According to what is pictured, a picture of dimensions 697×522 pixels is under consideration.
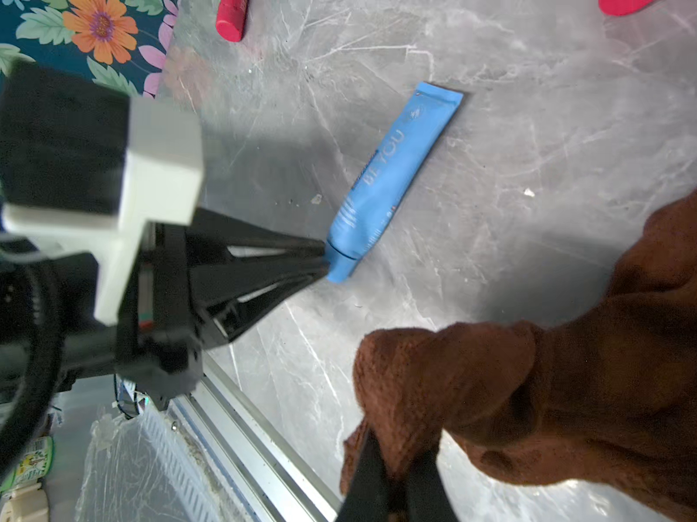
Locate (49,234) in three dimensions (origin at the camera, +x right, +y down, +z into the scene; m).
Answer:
(-0.086, -0.007, 0.096)

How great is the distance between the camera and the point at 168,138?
0.105m

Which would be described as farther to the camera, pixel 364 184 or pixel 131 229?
pixel 364 184

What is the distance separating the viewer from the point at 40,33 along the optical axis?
21.15 inches

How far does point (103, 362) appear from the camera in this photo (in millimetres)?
160

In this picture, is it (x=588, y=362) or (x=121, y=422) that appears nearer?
(x=588, y=362)

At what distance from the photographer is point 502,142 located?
0.556ft

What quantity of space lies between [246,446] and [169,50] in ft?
2.009

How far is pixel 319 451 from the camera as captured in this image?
23.6cm

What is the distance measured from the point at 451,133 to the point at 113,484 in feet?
1.987

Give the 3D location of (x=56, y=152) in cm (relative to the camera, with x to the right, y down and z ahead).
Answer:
(-7.8, -2.7, 8.9)

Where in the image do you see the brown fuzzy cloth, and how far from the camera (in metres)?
(589, 361), 0.113 metres

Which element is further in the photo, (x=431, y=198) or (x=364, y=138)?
(x=364, y=138)

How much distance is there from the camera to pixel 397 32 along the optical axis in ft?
0.761

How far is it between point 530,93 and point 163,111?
187 millimetres

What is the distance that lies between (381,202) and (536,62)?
0.123m

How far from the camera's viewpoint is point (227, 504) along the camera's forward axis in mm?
293

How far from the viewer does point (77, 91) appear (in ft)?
0.321
